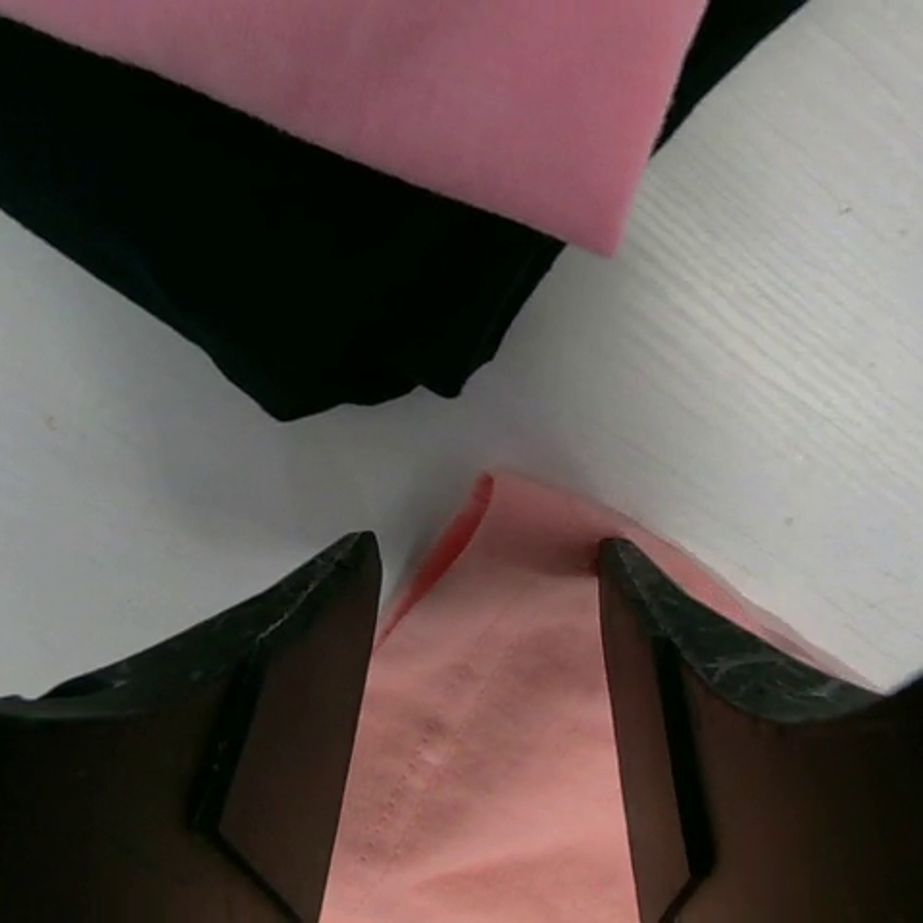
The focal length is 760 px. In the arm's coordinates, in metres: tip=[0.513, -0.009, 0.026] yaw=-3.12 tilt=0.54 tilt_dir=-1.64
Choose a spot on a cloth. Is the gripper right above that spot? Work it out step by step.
Cloth: at (516, 106)
Going straight down, the gripper lands at: (485, 550)
Gap right in the image ≈ 0.004 m
Gap up in the image ≈ 0.076 m
Image right, in the arm's axes = (cos(yaw), sin(yaw)) = (cos(-3.12), sin(-3.12)) = (-1.000, -0.022)
Image up, in the arm's axes = (-sin(yaw), cos(yaw)) = (0.022, -1.000)
Move = gap right · image right + gap up · image up = 0.004 · (-1.000, -0.022) + 0.076 · (0.022, -1.000) = (-0.002, -0.076) m
Target = tip + move = (0.513, -0.009) + (-0.002, -0.076) = (0.511, -0.085) m
Distance to move = √((-0.002)² + (-0.076)²) = 0.076 m
Lined up (within 0.02 m)? 0.076 ≥ 0.02, so no
